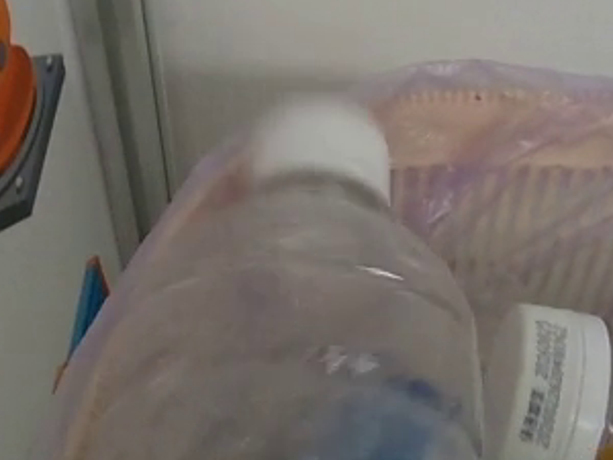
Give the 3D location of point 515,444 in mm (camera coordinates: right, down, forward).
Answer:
(41, 42, 165)

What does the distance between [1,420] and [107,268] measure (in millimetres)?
136

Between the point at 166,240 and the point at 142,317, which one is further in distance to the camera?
the point at 166,240

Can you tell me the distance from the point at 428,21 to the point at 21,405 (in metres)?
0.292

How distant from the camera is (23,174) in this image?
1.138 ft

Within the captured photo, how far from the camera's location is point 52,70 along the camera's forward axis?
1.197 ft

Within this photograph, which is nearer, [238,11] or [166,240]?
[166,240]

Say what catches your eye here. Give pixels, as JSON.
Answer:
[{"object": "clear bottle", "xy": [274, 436]}]

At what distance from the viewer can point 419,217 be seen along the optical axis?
235 mm

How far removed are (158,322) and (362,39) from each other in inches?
13.17

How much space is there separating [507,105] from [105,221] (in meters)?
0.297

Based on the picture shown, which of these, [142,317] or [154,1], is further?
[154,1]

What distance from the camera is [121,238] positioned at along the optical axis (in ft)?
1.558

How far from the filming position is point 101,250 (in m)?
0.456

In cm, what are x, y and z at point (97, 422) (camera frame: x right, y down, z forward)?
(-3.8, 3.5, 14.5)

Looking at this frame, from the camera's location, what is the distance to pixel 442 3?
0.439 meters

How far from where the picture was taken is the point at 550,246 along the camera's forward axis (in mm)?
241

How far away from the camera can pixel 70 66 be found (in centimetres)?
38.4
